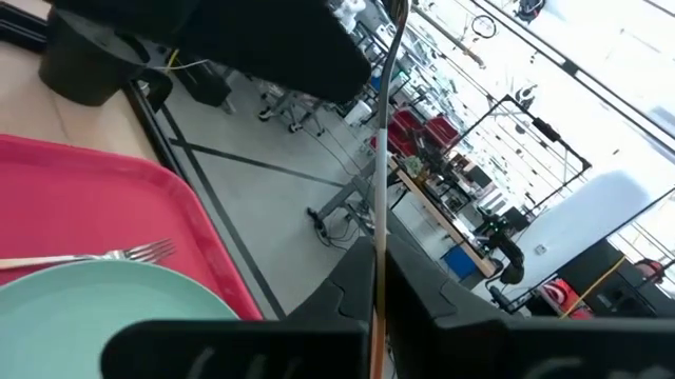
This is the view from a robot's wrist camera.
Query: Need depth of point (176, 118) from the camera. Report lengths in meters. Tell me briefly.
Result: Around 2.44 m.
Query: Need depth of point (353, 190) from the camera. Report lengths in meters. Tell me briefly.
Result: Around 2.88 m.
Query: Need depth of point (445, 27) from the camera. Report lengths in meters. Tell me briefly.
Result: Around 4.23 m.
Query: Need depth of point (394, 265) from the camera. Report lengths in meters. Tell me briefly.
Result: Around 0.08 m.
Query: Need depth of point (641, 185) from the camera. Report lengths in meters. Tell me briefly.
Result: Around 2.92 m.
